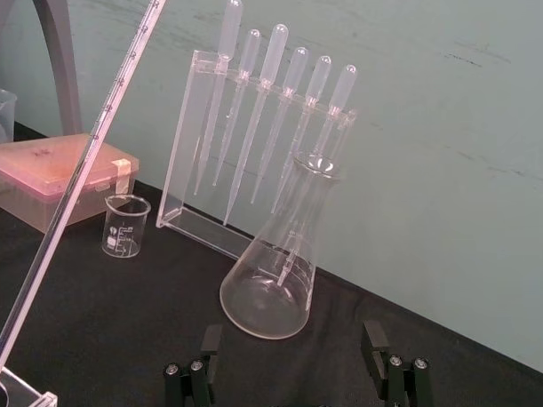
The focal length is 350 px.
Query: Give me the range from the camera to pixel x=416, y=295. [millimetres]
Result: 663 millimeters
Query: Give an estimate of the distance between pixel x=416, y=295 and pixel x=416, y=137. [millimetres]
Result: 300 millimeters
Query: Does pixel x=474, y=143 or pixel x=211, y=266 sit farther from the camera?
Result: Pixel x=474, y=143
